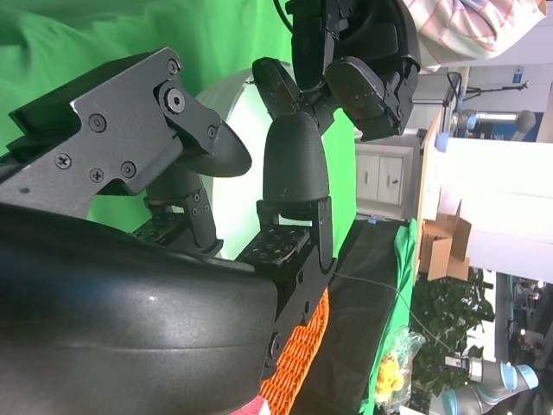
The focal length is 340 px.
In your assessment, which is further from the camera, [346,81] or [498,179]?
[498,179]

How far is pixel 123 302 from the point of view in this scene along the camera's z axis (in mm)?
67

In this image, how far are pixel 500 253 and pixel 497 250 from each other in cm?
3.8

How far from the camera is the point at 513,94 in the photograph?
4112 mm

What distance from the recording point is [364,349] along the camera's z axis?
39.51 inches

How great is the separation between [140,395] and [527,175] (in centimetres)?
276.3

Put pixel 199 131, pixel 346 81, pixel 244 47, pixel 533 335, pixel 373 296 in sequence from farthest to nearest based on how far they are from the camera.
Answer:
pixel 533 335 → pixel 373 296 → pixel 244 47 → pixel 346 81 → pixel 199 131

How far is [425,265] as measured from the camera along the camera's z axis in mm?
2449

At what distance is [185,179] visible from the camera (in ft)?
0.522

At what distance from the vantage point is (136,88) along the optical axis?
9.8cm

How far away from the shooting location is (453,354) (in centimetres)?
118.1

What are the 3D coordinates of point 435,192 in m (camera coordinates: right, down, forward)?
(1.110, -0.101, 2.374)

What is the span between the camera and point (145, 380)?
0.233 ft

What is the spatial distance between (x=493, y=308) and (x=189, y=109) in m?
5.576

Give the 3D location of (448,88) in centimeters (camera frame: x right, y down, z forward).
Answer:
(123.9, -86.3, 243.5)

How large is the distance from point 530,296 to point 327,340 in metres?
4.783

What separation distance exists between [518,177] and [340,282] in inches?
71.66

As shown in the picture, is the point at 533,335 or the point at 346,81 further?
the point at 533,335

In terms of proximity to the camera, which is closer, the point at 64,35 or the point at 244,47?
the point at 64,35

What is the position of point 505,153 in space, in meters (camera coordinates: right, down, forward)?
(1.531, -0.360, 2.248)

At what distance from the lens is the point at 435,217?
97.63 inches

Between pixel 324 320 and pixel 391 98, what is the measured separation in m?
0.396

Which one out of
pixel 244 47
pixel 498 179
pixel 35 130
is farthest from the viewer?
pixel 498 179
